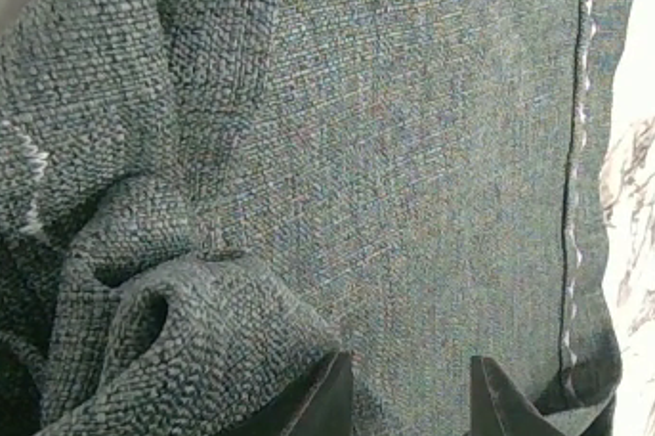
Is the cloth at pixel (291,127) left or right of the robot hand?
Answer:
In this image, the cloth at pixel (291,127) sits on the gripper's left.
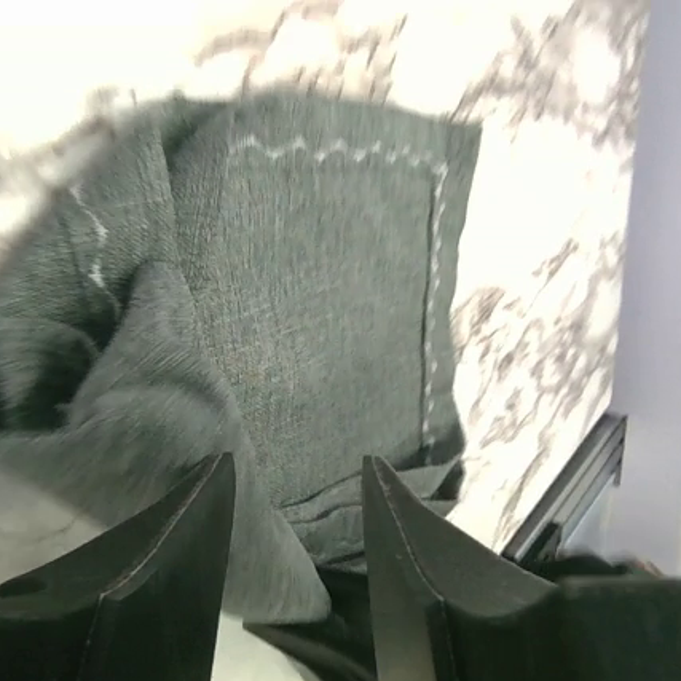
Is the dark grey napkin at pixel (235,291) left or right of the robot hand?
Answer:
In this image, the dark grey napkin at pixel (235,291) sits on the gripper's left.
